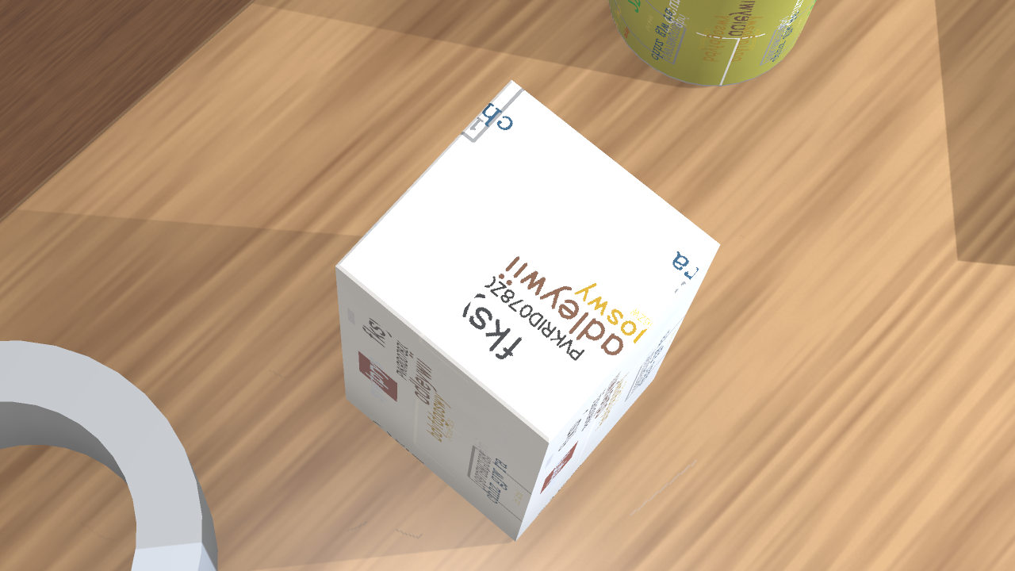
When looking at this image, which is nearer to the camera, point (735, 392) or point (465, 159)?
point (465, 159)

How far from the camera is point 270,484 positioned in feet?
1.767

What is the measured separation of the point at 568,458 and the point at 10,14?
3.364 ft

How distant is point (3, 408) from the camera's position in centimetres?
49.9

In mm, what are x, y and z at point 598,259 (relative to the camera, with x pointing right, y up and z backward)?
(22, 6, -440)

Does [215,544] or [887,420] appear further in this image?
[887,420]

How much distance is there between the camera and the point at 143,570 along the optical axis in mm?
480

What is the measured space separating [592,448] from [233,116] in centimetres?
15.7

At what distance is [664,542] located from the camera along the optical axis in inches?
21.27

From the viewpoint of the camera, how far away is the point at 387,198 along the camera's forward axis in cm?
57.1

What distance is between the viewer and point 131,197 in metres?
0.566

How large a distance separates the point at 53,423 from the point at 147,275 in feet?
0.218

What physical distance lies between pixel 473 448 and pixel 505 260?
6.7 cm

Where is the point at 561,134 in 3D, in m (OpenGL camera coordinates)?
(0.014, 0.038, -0.450)

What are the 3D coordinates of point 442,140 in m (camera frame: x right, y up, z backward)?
(-0.021, 0.046, -0.579)

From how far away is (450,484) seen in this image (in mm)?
539

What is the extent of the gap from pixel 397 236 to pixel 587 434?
8.9cm

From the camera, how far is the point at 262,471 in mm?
540

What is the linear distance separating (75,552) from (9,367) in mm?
65

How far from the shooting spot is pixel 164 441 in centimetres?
49.2

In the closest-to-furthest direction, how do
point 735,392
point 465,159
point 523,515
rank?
point 465,159
point 523,515
point 735,392

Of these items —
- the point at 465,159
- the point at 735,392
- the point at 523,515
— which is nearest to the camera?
the point at 465,159

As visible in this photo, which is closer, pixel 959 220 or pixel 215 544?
pixel 215 544
